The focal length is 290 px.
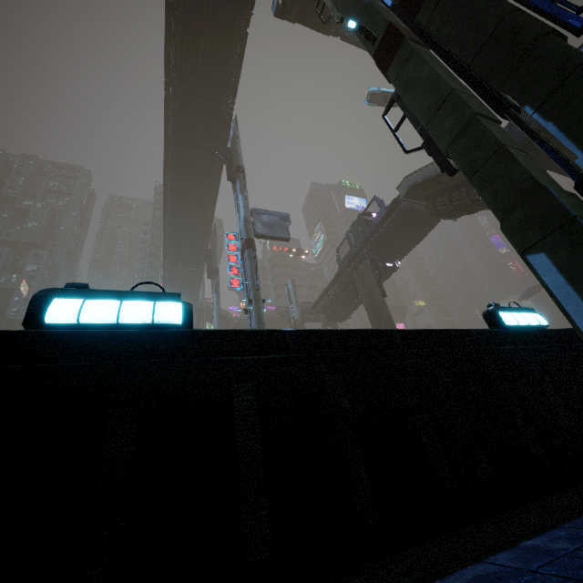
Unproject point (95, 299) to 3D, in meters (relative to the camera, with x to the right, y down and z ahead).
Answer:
(-1.81, 0.07, 2.68)

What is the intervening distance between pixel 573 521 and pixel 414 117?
7.80 meters

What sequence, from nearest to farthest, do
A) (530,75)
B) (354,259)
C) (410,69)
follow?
(530,75)
(410,69)
(354,259)

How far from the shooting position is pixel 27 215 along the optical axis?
63094 mm

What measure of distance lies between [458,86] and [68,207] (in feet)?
272

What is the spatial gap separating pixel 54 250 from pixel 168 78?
53956 millimetres

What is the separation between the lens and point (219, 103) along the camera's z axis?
25781 mm

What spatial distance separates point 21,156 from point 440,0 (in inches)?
3731

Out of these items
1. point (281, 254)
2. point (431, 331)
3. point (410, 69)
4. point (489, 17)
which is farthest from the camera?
point (281, 254)

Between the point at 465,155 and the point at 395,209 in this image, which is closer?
the point at 465,155

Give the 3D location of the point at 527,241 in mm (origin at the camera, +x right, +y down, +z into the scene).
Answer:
(3595, -755, 4434)

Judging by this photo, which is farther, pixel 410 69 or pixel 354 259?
pixel 354 259

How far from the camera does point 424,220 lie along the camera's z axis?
2547cm

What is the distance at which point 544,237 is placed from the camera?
13.9ft

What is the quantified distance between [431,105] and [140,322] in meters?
7.10

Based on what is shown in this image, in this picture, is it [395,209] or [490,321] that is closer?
[490,321]

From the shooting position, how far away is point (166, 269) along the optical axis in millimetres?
43875

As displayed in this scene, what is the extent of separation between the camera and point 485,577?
1.61m

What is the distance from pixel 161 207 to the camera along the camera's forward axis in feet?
240

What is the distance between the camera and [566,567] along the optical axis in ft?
5.08

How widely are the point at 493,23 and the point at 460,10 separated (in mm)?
1047

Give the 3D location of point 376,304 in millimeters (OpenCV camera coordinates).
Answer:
(6953, 1078, 23797)

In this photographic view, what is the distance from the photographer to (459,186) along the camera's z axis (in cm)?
1994
